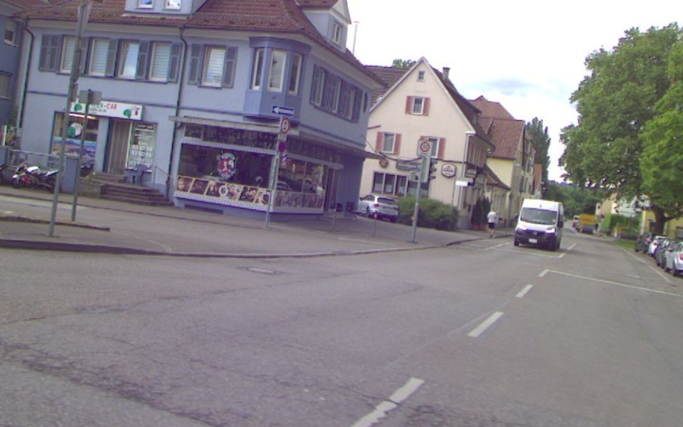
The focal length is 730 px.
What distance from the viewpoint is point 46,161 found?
32397 millimetres

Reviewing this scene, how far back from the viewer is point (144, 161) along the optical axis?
30901mm

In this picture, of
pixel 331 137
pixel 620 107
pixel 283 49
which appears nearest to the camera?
pixel 283 49

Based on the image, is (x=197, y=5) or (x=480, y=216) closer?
(x=197, y=5)

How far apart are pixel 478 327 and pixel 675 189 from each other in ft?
160

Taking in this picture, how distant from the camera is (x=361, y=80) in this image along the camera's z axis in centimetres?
3649

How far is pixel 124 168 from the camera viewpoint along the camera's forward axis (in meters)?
32.5

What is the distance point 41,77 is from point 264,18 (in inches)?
433

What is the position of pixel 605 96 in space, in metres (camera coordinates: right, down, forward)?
(26.97, -11.59, 76.37)

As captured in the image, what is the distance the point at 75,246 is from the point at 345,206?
84.7 ft

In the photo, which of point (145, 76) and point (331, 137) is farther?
point (331, 137)

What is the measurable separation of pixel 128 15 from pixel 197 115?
578 centimetres

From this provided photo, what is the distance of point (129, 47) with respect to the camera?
31.2 meters

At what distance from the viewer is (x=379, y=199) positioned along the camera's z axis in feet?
144

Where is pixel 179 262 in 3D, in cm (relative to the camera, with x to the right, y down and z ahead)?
(-284, 82, 1272)

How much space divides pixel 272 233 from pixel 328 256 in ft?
24.1

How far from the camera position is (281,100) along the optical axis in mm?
28559

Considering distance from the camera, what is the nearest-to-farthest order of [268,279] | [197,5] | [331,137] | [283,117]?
[268,279] < [283,117] < [197,5] < [331,137]

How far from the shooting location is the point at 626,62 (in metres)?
78.1

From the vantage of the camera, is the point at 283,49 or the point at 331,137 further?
the point at 331,137

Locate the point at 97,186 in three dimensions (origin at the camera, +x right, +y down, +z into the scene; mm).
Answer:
(-9591, -1029, 28385)

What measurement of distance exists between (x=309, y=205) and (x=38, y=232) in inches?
757

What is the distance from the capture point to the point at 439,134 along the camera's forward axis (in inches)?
1929
